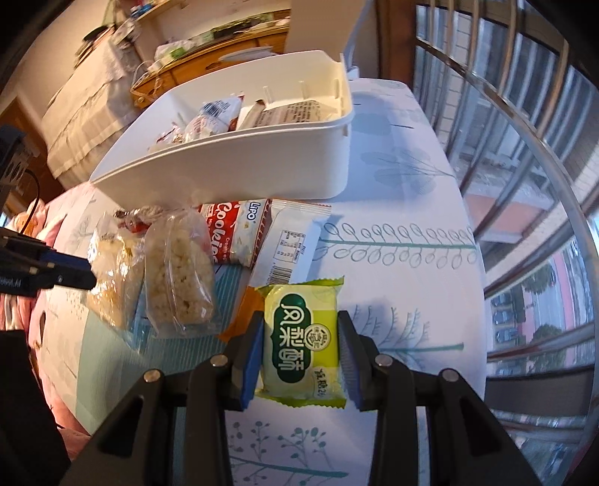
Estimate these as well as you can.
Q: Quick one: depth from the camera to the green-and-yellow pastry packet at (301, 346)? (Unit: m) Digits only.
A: 0.101
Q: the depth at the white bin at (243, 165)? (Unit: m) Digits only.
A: 0.166
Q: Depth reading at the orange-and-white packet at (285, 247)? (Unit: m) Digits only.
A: 0.169
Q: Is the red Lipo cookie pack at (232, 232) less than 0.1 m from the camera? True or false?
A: false
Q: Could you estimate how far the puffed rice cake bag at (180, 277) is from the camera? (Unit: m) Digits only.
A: 0.150
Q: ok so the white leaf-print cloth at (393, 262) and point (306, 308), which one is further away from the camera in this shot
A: white leaf-print cloth at (393, 262)
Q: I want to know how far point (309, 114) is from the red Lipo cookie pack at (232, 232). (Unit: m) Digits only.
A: 0.146
